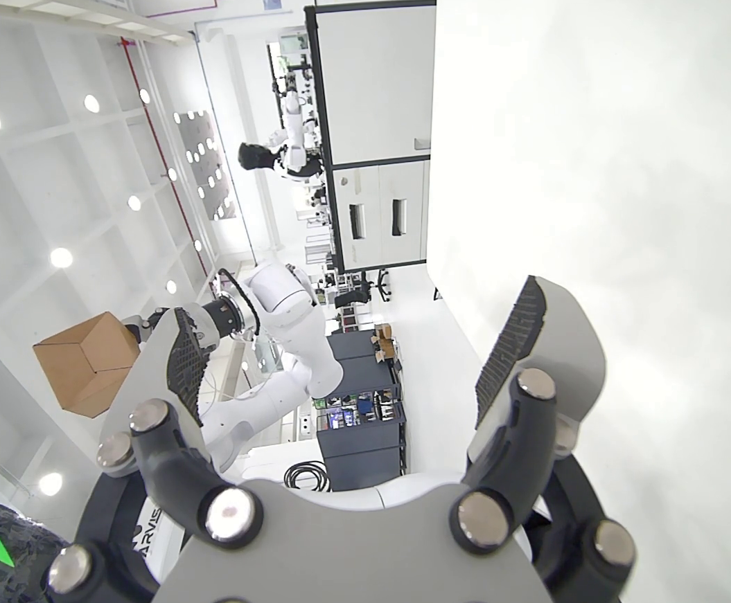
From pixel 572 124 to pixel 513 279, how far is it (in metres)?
0.20

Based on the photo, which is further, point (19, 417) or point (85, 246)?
point (85, 246)

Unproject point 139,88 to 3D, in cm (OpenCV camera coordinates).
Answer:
(-355.5, -332.4, 491.4)

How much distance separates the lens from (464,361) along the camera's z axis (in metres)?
2.26

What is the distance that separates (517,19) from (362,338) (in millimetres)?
4011

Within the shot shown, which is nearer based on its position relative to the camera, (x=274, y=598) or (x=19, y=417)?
(x=274, y=598)

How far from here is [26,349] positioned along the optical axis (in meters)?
3.07

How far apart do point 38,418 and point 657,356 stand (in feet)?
15.35

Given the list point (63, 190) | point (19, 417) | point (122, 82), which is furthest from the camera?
point (122, 82)

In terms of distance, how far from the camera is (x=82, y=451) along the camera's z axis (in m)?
3.52

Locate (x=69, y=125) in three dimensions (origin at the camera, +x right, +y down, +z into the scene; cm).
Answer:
(-341.3, -201.7, 356.6)

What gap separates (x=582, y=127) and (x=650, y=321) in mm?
177

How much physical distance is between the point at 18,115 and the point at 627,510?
5025 millimetres

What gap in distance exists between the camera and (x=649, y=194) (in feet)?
0.75

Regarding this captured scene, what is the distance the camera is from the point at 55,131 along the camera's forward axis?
3395 millimetres

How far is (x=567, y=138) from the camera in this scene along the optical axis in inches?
11.90

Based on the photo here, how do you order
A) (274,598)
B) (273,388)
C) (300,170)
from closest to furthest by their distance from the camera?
(274,598)
(273,388)
(300,170)

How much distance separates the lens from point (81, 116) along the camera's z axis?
12.312ft

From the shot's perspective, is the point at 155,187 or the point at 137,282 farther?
the point at 155,187

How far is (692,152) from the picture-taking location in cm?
19.2

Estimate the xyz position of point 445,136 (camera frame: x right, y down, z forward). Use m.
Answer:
(0.142, -0.297, 0.583)

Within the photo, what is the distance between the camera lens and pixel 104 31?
3.84 meters

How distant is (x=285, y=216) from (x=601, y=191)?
5.96 meters
